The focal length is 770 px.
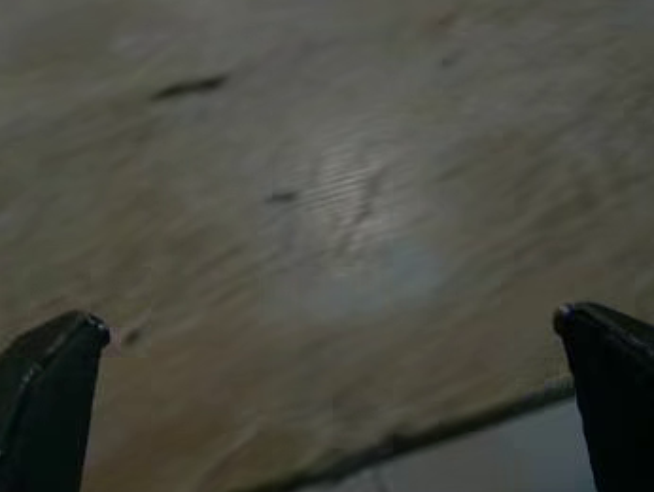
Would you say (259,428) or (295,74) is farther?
(295,74)

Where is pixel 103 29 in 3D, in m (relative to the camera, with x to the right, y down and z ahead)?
(-0.073, -0.070, 0.247)

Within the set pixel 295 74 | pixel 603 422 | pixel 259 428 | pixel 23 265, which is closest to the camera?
pixel 603 422

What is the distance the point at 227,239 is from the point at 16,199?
0.192ft

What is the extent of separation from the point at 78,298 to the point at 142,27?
0.113m

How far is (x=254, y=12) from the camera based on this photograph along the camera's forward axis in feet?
0.811

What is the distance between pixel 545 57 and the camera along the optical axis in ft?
0.726

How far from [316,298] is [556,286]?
4.9 cm

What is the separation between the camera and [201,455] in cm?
14.1

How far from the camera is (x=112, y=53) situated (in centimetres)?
23.6

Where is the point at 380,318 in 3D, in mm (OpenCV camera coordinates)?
(11, 15, 159)

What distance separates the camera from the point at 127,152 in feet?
0.663

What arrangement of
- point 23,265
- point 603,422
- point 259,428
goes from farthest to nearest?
point 23,265 → point 259,428 → point 603,422

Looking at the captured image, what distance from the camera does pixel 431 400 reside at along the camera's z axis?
0.146 metres

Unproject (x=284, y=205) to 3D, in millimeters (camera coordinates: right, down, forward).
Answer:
(-10, -10, 184)

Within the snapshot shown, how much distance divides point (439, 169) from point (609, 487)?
10.4cm

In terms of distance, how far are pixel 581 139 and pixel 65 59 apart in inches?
6.01

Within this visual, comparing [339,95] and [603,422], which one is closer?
[603,422]

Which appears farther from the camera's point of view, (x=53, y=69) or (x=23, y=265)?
(x=53, y=69)

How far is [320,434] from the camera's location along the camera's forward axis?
0.469ft

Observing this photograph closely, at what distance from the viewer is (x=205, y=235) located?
7.07 inches

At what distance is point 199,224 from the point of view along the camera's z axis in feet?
0.598
